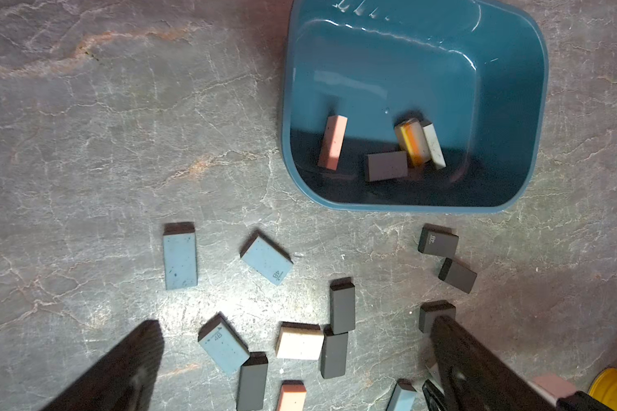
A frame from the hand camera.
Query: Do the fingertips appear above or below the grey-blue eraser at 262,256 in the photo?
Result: Below
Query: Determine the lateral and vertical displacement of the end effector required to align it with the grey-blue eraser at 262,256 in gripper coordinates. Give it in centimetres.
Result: Left 3.0 centimeters; down 8.6 centimeters
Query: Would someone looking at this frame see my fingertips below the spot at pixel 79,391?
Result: No
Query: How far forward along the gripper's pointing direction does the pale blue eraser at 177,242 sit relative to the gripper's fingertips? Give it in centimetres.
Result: 11.7 centimeters
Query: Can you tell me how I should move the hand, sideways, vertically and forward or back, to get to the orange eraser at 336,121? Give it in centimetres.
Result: Right 3.4 centimeters; up 1.9 centimeters; forward 16.8 centimeters
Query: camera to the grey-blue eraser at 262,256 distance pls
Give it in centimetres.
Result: 24.9 centimeters
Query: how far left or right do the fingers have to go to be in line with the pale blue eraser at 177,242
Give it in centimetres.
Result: Left 9.7 centimeters
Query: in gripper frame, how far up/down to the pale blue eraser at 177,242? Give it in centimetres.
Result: Down 6.0 centimeters
